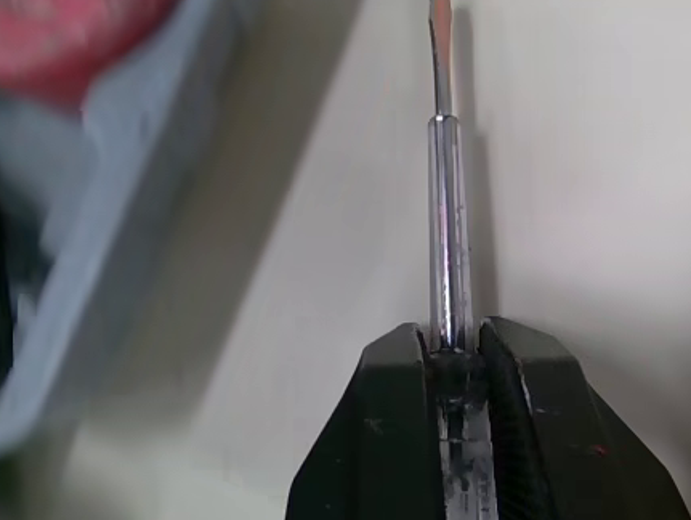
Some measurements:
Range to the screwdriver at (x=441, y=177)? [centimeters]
Roughly 9.9 centimeters
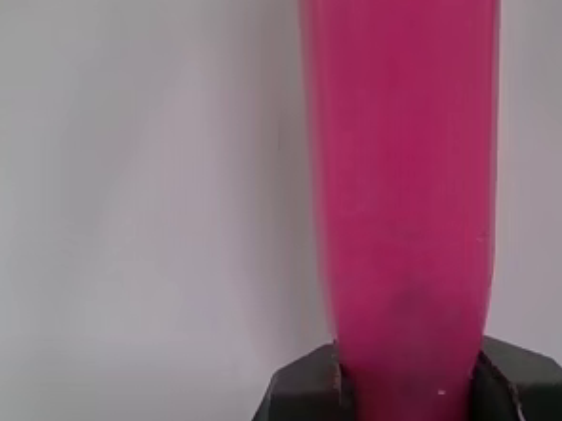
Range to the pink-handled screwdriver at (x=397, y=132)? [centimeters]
Roughly 7.8 centimeters
